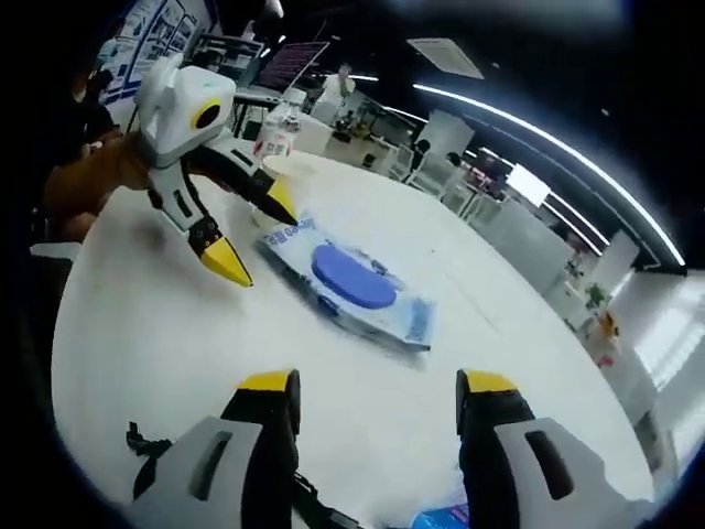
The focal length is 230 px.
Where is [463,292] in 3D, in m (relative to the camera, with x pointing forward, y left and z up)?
(0.410, -0.162, -0.040)

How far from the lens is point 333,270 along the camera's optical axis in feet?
0.824

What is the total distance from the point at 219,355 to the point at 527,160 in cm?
531.4

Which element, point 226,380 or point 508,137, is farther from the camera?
point 508,137

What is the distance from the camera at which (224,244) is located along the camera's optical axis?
154mm

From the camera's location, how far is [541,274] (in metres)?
0.884

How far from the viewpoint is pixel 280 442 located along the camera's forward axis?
0.055m

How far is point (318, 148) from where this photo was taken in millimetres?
1836

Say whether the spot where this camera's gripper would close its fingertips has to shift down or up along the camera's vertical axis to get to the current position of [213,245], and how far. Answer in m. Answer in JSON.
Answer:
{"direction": "up", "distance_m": 0.075}

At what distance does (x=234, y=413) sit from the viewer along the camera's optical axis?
2.39 inches

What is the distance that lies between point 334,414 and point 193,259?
0.192 meters

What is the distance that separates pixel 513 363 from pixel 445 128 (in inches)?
203.62

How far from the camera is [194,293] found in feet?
0.517

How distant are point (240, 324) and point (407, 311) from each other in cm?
17.7

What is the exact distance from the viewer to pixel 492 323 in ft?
1.229

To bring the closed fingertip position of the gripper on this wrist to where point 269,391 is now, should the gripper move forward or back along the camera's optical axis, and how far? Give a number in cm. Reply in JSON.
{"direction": "back", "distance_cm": 5.0}

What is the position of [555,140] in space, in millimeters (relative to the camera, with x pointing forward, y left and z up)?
(2423, -2823, 2033)

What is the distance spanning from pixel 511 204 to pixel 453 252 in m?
0.788

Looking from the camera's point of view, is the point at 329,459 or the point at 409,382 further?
the point at 409,382

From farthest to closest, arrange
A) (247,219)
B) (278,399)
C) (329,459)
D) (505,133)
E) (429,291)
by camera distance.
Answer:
(505,133)
(429,291)
(247,219)
(329,459)
(278,399)

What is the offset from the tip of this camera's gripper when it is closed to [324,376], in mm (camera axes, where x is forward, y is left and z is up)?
(41, 51, -27)

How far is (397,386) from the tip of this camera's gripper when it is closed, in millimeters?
80

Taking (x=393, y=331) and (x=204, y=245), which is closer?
(x=204, y=245)

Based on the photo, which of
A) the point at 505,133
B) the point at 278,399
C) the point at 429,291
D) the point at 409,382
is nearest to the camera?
the point at 278,399

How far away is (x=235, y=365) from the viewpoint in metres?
0.137

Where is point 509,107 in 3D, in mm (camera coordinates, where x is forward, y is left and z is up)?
(2675, -2196, 2665)

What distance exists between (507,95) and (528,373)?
398.3 cm
